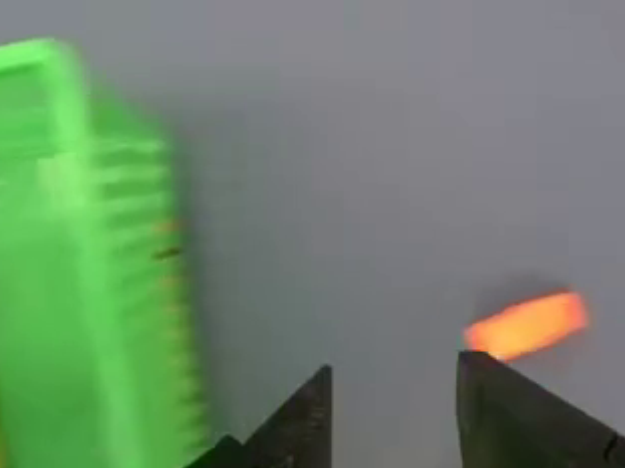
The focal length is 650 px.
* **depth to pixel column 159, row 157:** 18.1cm
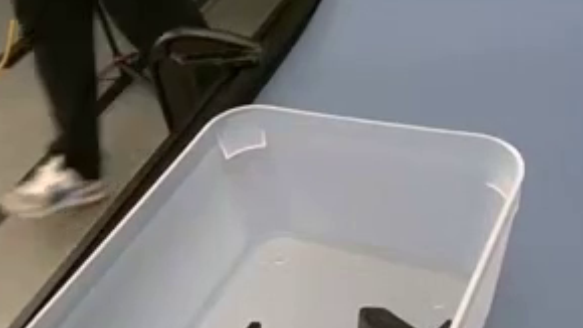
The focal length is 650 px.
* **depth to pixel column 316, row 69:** 42.4cm
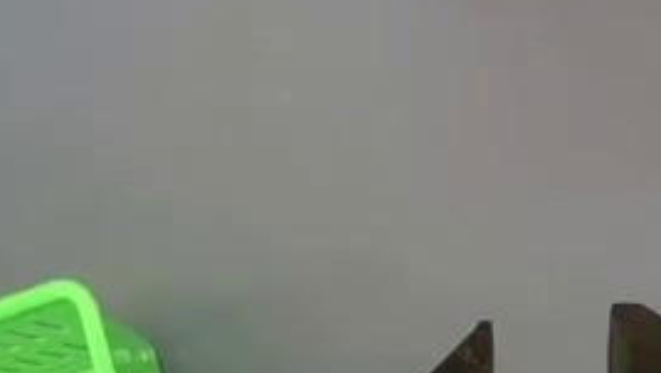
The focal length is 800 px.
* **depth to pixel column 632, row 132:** 23.1cm
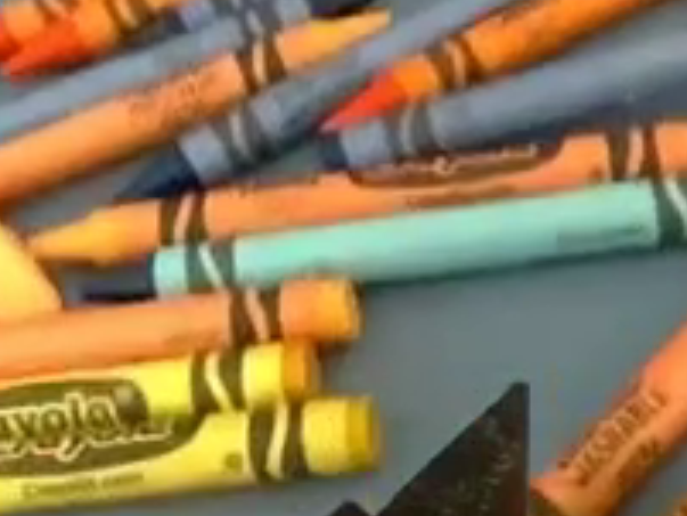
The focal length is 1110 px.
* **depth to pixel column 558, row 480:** 11.8cm
